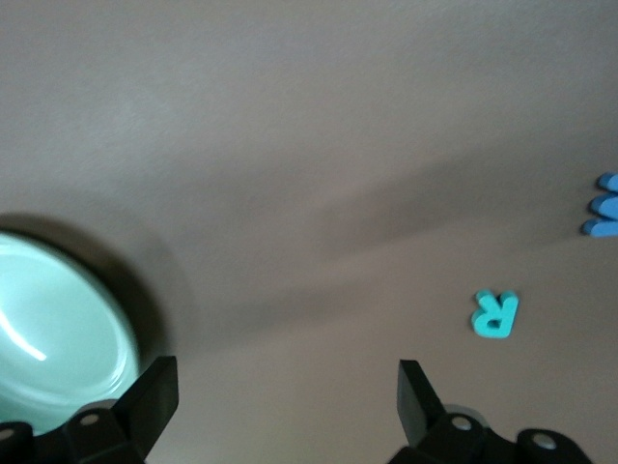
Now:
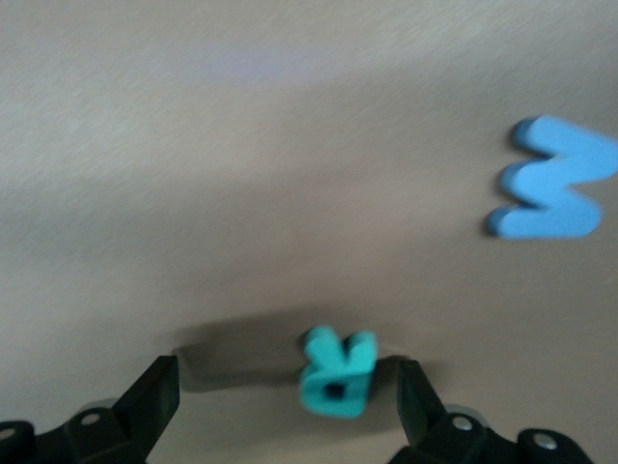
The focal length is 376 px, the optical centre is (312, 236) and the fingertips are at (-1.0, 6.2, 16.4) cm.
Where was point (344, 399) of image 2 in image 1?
[499, 328]
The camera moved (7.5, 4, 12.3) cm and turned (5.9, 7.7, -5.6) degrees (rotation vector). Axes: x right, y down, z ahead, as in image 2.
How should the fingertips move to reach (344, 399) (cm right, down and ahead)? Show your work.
In image 1: (499, 328)
Lens distortion: small
Without the rotation = (499, 328) rotated by (-5.9, -7.7, 5.6) degrees = (433, 379)
Parallax in x = 433 - 344 = 89 px
Pixels from centre = 433 - 312 = 121 px
Depth = (focal length * move right - pixels from centre * move ahead) / parallax = (376 * 7.5 - 121 * 12.3) / 89 = (2820 - 1488.3) / 89 = 1331.7 / 89 = 15.0 cm
Right of the camera = (x - centre x) * depth / focal length = (344 - 312) * 15.0 / 376 = 1.3 cm
Down from the camera = (y - centre y) * depth / focal length = (399 - 236) * 15.0 / 376 = 6.5 cm
Offset = (right, down, depth) - fingertips = (1.3, 6.5, 15.0) - (-1.0, 6.2, 16.4) = (2.3, 0.3, -1.4) cm
Would closing now pinch that exact spot? maybe
